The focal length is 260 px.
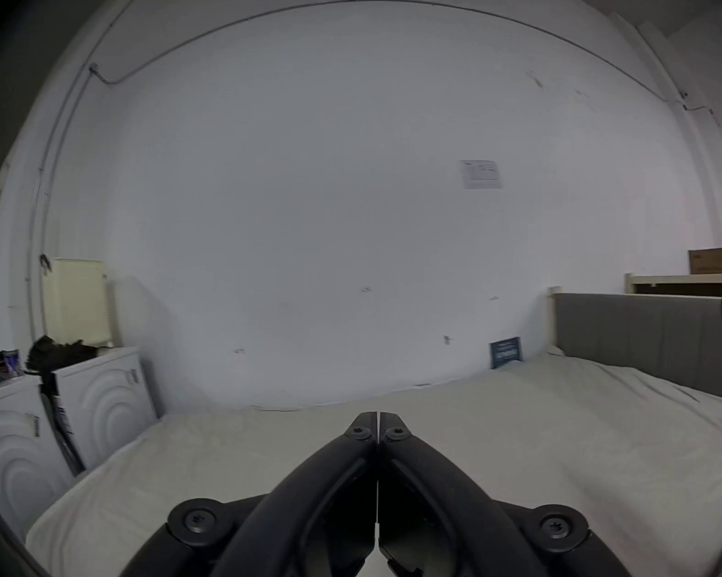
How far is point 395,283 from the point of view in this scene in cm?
114.5

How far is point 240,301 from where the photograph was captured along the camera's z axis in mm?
1141

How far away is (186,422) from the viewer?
0.864 m

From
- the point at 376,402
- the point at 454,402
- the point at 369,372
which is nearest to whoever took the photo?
the point at 454,402

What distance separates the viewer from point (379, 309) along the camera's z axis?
114.2 cm

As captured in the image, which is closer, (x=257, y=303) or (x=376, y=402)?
(x=376, y=402)

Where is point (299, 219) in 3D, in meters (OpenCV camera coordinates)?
(-0.282, -0.315, 1.146)

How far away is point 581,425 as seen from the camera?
0.459m

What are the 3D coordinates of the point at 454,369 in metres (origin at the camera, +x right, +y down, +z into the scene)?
(0.438, 0.382, 1.134)

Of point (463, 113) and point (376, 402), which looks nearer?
point (376, 402)

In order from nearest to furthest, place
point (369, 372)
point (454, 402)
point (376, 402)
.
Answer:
point (454, 402), point (376, 402), point (369, 372)

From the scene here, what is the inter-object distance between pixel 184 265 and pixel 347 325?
887mm

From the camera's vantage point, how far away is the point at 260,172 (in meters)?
1.145

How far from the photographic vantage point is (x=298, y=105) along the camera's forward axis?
1.148 m

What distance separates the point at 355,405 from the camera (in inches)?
39.16

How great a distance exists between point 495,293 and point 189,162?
175.5 cm

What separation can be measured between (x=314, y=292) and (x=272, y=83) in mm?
1234

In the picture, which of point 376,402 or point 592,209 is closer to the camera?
point 376,402

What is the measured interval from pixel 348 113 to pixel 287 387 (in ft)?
4.549

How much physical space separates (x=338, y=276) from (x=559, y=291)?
1.086m

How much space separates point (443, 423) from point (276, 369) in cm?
77.6

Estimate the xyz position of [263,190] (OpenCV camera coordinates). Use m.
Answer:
(-0.471, -0.468, 1.145)

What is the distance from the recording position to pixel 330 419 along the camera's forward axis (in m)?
0.879
